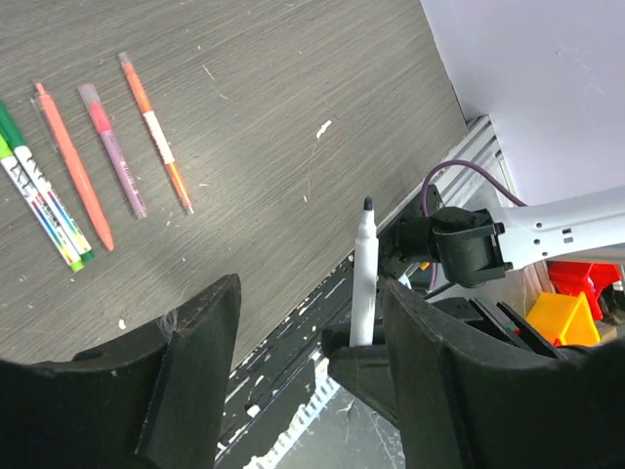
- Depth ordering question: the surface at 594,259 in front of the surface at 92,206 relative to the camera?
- no
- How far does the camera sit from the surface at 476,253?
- The surface at 476,253 sits about 0.427 m away.
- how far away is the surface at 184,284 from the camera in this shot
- Close to 0.375 m.
